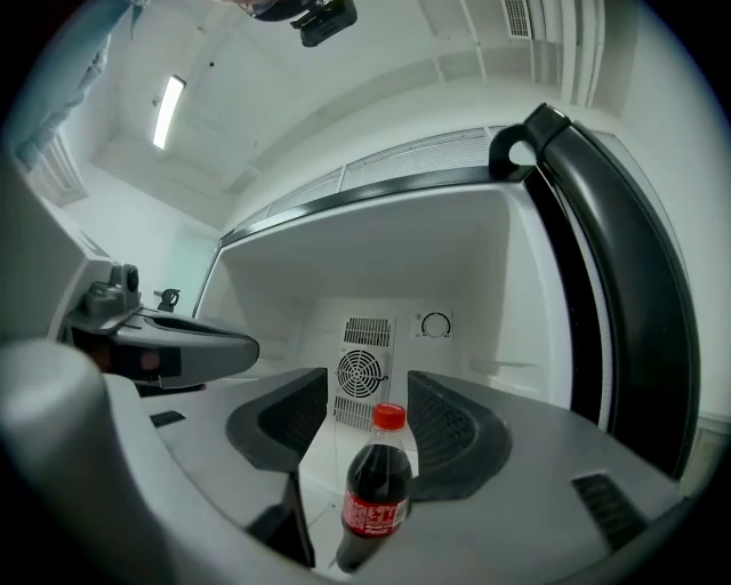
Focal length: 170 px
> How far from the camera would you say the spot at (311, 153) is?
Relative to the camera, the spot at (311, 153) sits at a depth of 67.0 in.
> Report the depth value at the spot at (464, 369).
The image puts the spot at (464, 369) at a depth of 8.8 in.
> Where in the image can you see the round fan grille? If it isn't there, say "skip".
(356, 374)
